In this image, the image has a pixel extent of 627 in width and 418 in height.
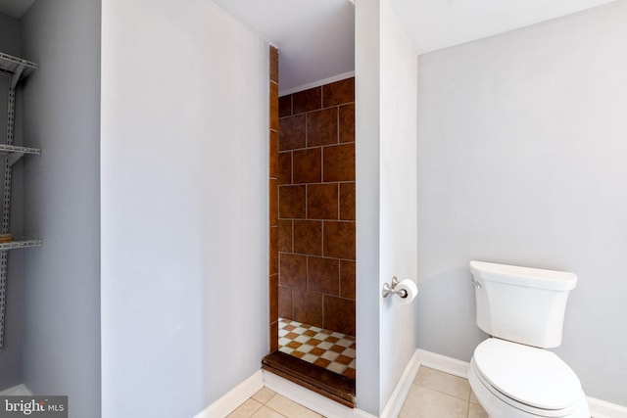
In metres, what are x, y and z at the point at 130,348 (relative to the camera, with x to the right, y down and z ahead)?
(-0.71, 0.54, 1.12)

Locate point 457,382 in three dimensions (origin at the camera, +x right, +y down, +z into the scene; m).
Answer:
(0.87, 1.05, 1.76)

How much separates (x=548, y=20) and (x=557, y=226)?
110 cm

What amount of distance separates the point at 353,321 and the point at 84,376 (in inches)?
66.8

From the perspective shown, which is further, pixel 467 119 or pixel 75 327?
pixel 467 119

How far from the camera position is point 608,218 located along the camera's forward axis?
1.44m

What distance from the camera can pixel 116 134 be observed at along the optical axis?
1.08 m

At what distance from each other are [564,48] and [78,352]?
2695mm

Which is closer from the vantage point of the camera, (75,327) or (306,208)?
(75,327)

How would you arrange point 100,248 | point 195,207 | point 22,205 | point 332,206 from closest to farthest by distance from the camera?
1. point 100,248
2. point 195,207
3. point 22,205
4. point 332,206

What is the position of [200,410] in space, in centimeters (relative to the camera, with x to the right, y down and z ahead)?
(-54, 96, 138)

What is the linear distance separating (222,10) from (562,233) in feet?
6.98

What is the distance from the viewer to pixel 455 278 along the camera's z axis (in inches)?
72.4

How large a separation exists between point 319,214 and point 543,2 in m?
1.80

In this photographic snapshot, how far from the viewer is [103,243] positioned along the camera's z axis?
105 cm

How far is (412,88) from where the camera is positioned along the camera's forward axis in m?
1.83

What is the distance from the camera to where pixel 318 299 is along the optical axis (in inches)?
96.7

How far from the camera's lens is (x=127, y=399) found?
1.12 m

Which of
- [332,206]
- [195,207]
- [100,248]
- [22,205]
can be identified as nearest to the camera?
[100,248]

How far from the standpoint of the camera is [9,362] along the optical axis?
159 cm

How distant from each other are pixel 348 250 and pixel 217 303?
113 centimetres

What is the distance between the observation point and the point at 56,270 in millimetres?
1326
